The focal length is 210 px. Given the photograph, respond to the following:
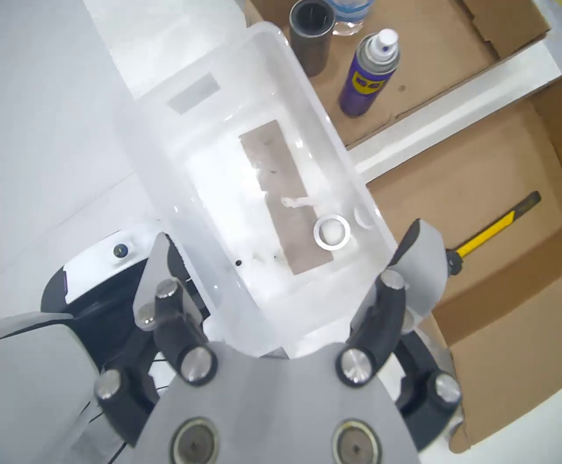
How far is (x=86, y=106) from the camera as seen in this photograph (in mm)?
1035

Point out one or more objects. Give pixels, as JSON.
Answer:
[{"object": "metal ring", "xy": [331, 231]}]

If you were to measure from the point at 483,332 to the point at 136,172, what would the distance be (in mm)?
426

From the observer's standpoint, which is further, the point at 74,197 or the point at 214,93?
the point at 74,197

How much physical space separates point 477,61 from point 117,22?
0.55 m

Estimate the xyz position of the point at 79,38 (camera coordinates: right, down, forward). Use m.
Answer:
(-1.130, -1.043, 1.024)

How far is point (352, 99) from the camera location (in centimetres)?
24.7

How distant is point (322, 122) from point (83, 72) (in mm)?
1570

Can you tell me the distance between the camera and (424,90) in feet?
0.92

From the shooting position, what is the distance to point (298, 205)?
0.977ft

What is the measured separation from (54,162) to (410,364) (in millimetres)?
1659

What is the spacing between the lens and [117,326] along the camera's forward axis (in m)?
0.71

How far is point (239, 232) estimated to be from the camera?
1.000ft

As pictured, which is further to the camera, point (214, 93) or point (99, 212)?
point (99, 212)

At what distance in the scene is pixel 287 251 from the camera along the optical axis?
11.90 inches

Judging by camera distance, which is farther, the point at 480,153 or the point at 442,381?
the point at 480,153

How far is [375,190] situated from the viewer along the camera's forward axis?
29.1cm

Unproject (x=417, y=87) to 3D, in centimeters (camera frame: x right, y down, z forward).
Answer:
(18.9, -19.0, 27.9)
